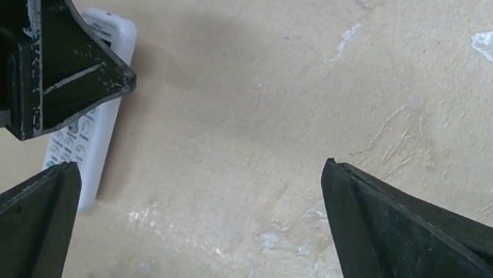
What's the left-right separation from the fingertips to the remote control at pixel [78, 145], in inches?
Left by 3.4 in.

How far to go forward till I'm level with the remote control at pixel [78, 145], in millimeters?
Approximately 96 mm.

